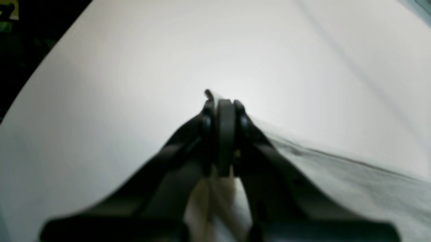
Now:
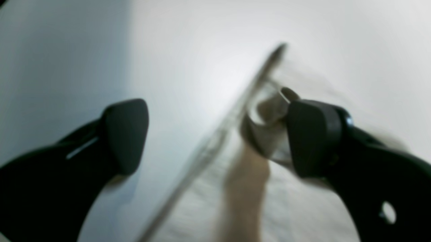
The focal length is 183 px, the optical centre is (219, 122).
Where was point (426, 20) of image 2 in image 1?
[358, 102]
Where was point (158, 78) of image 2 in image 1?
out of view
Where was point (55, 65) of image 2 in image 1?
out of view
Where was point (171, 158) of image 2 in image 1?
out of view
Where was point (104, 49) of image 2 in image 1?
out of view
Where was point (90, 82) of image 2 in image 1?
out of view
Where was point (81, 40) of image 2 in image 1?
out of view
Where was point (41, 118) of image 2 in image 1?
out of view
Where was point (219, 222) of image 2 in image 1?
out of view
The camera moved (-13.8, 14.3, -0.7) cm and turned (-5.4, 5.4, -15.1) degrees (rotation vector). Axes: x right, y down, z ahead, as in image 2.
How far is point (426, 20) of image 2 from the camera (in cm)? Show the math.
In image 1: (358, 102)
Lens distortion: too large to triangulate
Depth by eye: about 25.4 cm
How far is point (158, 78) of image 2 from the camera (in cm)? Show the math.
In image 1: out of view, so can't triangulate
Depth by eye: about 12.9 cm
